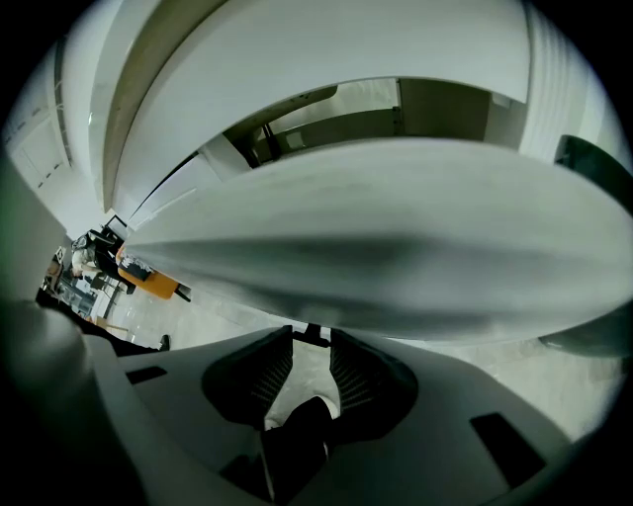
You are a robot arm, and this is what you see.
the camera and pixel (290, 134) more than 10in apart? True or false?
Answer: True.
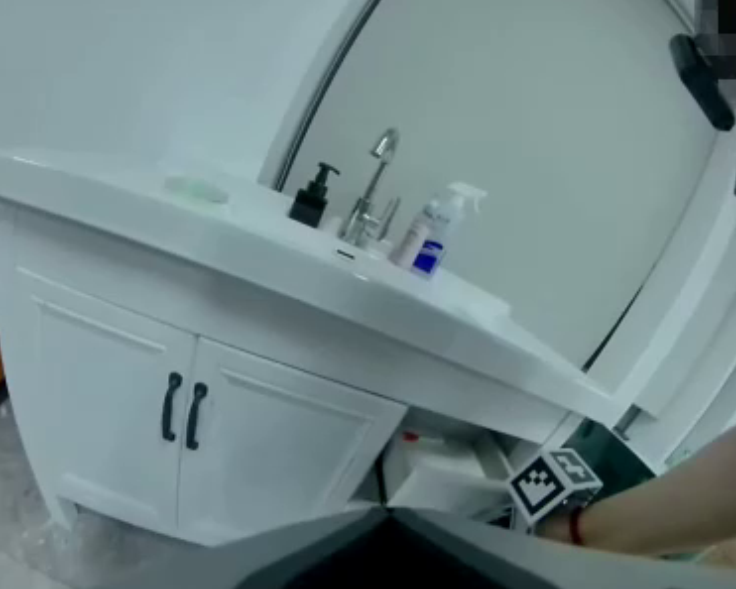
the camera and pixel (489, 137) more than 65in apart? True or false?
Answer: False.
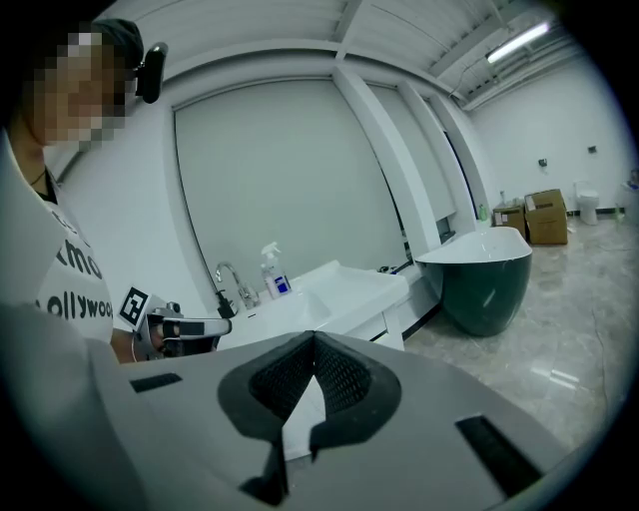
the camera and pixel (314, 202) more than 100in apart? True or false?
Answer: False.
